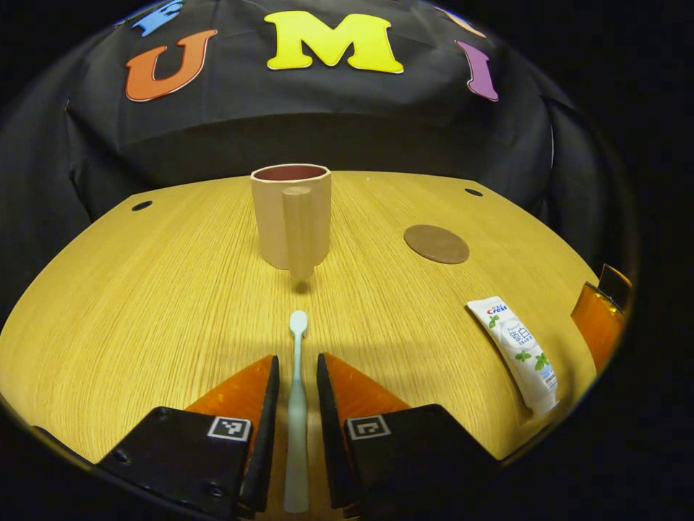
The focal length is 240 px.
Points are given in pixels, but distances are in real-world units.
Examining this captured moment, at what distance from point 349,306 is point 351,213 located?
7.19 inches

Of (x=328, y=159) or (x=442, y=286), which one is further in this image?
(x=328, y=159)

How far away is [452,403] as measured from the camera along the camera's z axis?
0.385 feet

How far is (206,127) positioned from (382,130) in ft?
1.389

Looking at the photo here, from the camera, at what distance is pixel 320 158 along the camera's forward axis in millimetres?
513

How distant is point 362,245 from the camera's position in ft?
0.847

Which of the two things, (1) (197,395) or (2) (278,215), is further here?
(2) (278,215)

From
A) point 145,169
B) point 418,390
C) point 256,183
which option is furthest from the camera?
point 145,169

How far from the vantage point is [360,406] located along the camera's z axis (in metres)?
0.085

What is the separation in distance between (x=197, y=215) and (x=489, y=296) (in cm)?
41.5

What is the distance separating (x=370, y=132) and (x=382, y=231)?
14.63 inches

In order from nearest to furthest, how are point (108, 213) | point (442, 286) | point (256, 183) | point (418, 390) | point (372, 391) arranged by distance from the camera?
point (372, 391) → point (418, 390) → point (256, 183) → point (442, 286) → point (108, 213)

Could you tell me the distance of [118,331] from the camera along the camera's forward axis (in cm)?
11.8

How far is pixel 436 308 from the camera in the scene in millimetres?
189

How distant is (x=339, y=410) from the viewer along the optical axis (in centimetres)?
8.1

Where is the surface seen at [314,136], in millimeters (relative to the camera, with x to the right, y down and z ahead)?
(-60, -331, 469)

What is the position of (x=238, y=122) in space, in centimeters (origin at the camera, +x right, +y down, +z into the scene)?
(-22.6, -36.7, 40.1)

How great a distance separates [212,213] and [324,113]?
1.205 feet

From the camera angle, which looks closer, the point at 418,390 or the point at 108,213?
the point at 418,390

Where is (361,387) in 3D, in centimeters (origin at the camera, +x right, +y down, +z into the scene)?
(1.1, 7.2, 10.1)

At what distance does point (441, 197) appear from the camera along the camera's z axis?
428 mm

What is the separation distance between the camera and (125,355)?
0.339ft

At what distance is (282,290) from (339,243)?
96 millimetres
